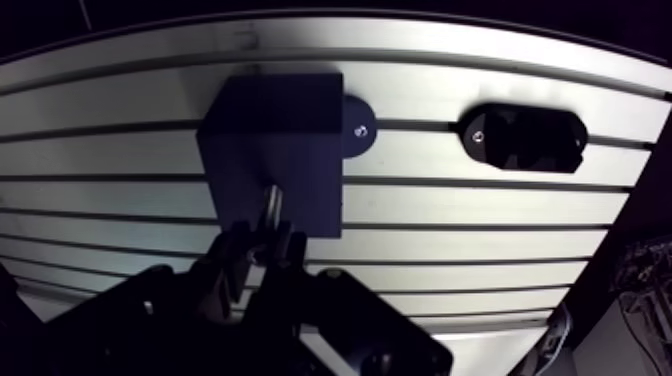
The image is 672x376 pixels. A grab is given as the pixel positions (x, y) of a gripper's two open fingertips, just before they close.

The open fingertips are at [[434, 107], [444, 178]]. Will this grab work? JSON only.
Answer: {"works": false, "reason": "misses"}

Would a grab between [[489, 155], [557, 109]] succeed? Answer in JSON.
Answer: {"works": false, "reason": "slips"}

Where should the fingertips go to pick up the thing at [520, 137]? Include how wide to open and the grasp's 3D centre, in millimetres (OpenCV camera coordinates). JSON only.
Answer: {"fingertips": [[479, 174], [529, 99]], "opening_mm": 69, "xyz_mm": [119, -41, 245]}

